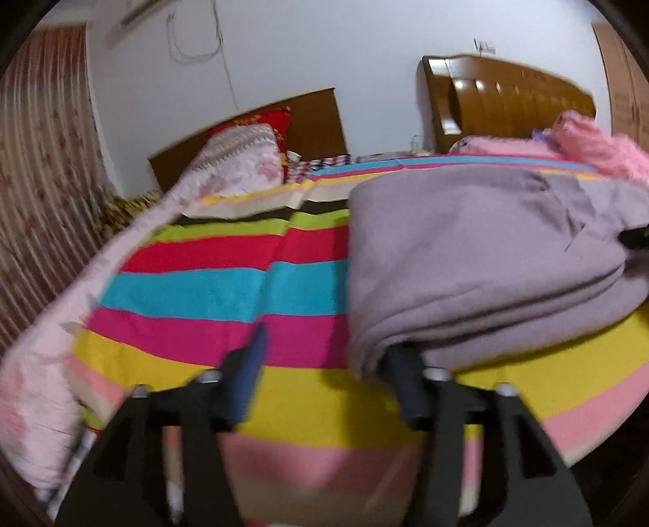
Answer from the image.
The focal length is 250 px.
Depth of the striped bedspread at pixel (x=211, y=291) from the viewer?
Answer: ~213 millimetres
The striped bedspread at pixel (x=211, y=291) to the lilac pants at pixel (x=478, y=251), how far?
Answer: ~211 millimetres
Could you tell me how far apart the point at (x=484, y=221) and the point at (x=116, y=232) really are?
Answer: ~2023 millimetres
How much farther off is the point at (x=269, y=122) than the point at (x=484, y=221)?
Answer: ~1082 millimetres
